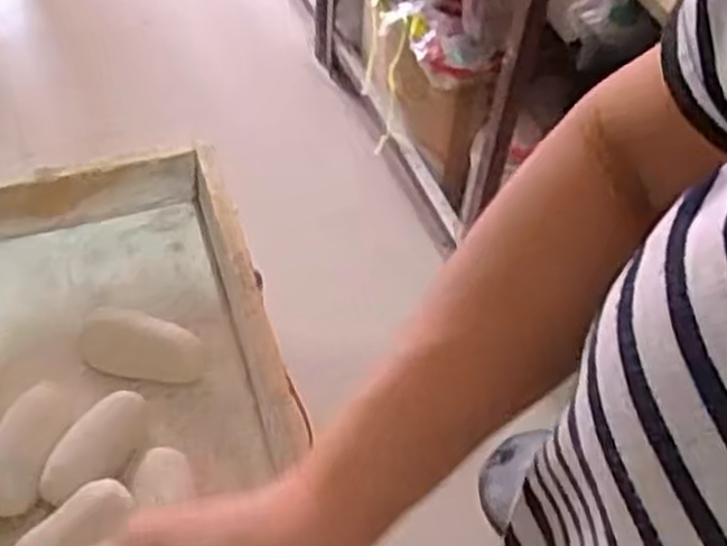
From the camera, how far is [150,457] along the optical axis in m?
0.532

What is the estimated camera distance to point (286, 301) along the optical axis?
202.2cm

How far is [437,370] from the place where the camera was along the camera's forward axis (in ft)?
1.178

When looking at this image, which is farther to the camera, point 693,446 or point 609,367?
point 609,367

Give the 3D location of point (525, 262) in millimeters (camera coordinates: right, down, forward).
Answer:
(65, -3, 366)

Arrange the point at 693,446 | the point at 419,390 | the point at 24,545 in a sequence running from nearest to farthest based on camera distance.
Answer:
1. the point at 693,446
2. the point at 419,390
3. the point at 24,545

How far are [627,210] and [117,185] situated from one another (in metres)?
0.417

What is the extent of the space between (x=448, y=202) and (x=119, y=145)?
795 millimetres

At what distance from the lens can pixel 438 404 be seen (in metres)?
0.361

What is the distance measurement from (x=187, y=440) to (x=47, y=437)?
0.087 m

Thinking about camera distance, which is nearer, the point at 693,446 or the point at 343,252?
the point at 693,446

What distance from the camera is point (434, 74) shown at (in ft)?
5.119

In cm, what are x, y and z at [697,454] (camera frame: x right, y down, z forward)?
(8.6, 4.8, 23.3)

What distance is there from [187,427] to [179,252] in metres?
0.153

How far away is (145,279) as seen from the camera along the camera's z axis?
65.2 centimetres

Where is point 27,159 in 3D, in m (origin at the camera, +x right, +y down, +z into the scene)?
(-0.702, -0.234, 1.852)

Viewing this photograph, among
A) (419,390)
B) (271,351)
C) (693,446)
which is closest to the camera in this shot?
(693,446)

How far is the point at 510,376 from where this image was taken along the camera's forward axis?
37.2 cm

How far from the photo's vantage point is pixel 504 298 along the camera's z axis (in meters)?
0.364

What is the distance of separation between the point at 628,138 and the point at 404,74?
132.3 cm

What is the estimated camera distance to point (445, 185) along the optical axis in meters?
1.689

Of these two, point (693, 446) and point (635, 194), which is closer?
point (693, 446)

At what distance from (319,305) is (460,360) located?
1707mm
